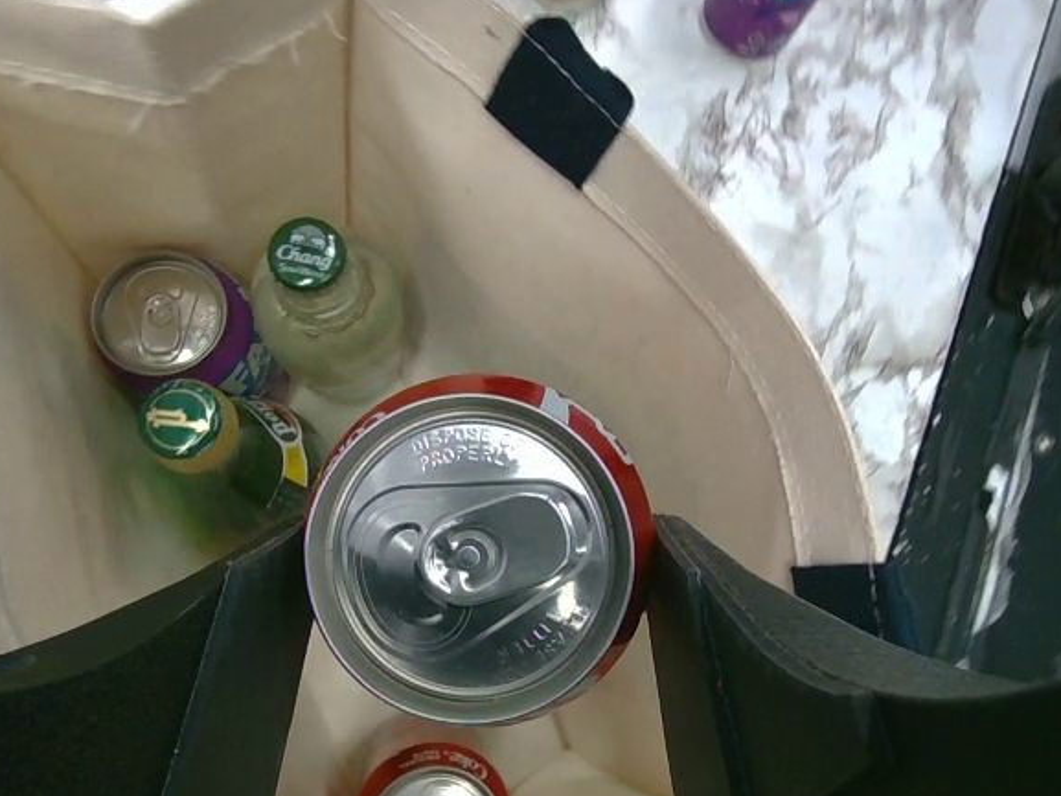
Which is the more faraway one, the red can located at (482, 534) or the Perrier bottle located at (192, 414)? Perrier bottle
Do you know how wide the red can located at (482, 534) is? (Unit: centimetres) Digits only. 5.8
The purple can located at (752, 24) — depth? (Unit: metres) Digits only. 0.469
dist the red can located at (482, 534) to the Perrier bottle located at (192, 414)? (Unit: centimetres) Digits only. 14.0
